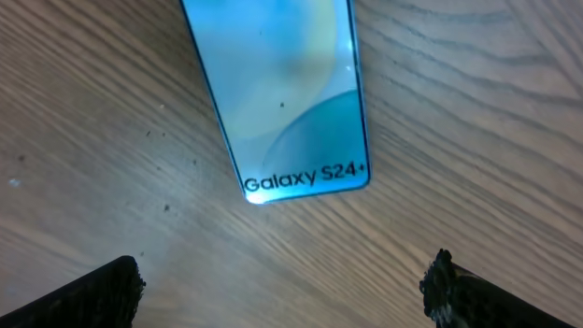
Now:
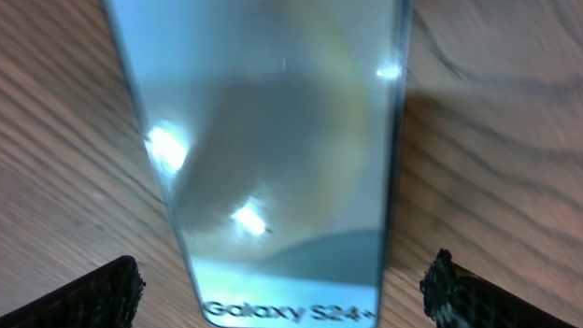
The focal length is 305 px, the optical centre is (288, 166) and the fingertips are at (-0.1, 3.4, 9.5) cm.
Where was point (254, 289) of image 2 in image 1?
[278, 161]
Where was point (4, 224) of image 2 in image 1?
[95, 144]
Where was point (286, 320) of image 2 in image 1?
[303, 185]
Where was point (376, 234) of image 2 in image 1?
[356, 93]
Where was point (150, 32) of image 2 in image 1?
out of view
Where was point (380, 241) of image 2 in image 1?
[359, 97]
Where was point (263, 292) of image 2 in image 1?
[284, 162]
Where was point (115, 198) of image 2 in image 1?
[173, 108]
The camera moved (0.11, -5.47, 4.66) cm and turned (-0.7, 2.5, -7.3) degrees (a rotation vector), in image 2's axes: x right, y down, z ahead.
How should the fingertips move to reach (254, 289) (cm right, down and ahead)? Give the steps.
In image 1: (278, 161)
Lens distortion: small
Corrected for the turn = (278, 161) rotated by (0.7, -2.5, 7.3) degrees = (266, 155)
Parallax in y = 155 − 289 = -134 px
Pixels from centre = 155 − 166 = -11 px
Depth = (focal length × move down − pixels from centre × move ahead) ÷ parallax = (305 × (-5.47) − (-11) × 4.66) ÷ (-134) = (-1668.35 − (-51.26)) ÷ (-134) = -1617.09 ÷ (-134) = 12.1 cm
Right of the camera = (x − centre x) × depth ÷ focal length = (254 − 288) × 12.1 ÷ 305 = -1.3 cm
Down from the camera = (y − centre y) × depth ÷ focal length = (289 − 166) × 12.1 ÷ 305 = 4.9 cm
From the fingertips = (right, down, depth) − fingertips = (-1.3, 4.9, 12.1) − (-0.1, 3.4, 9.5) = (-1.2, 1.5, 2.6) cm
Between the fingers? no
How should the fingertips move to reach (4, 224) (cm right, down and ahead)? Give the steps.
In image 1: (95, 144)
Lens distortion: small
Corrected for the turn = (95, 144) rotated by (0.7, -2.5, 7.3) degrees = (80, 114)
Parallax in y = 114 − 224 = -110 px
Pixels from centre = 114 − 166 = -52 px
Depth = (focal length × move down − pixels from centre × move ahead) ÷ parallax = (305 × (-5.47) − (-52) × 4.66) ÷ (-110) = (-1668.35 − (-242.32)) ÷ (-110) = -1426.03 ÷ (-110) = 13.0 cm
Right of the camera ≈ -12.3 cm
Down from the camera ≈ 2.5 cm
From the fingertips = (right, down, depth) − fingertips = (-12.3, 2.5, 13.0) − (-0.1, 3.4, 9.5) = (-12.2, -0.9, 3.5) cm
Between the fingers? no
